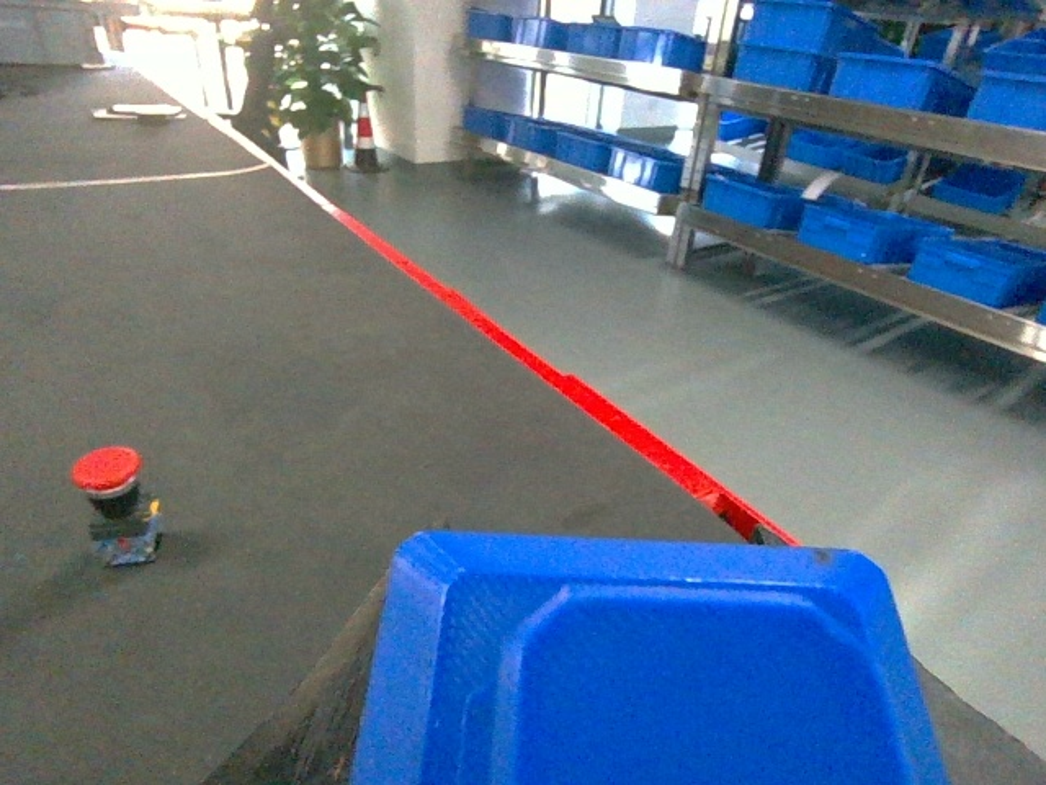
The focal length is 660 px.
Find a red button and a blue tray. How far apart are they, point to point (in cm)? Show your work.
Red button: at (103, 470), depth ~ 41.3 cm
Blue tray: at (540, 661), depth ~ 6.4 cm
Difference across the image ~ 27.4 cm
Depth difference = 41.3 - 6.4 = 34.9 cm
Straight-line distance = sqrt(difference across the image**2 + depth difference**2) = sqrt(27.4**2 + 34.9**2) = 44.4 cm
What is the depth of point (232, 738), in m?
0.354
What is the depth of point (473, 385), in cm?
70.3
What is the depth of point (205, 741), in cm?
35.3
